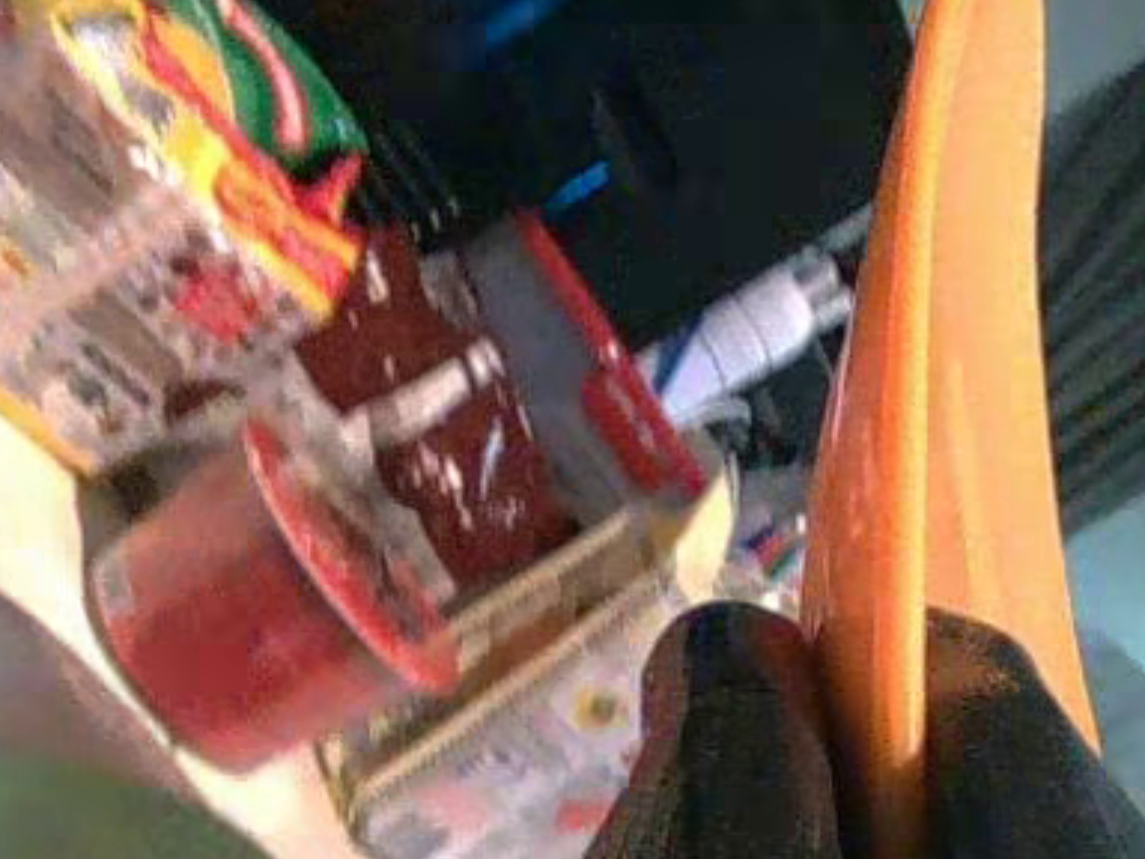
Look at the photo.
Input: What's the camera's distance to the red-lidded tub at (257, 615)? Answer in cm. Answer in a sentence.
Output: The z-distance from the camera to the red-lidded tub at (257, 615) is 42.0 cm.
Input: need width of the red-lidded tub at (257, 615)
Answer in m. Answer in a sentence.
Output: In reality, the red-lidded tub at (257, 615) is 0.106 m wide.
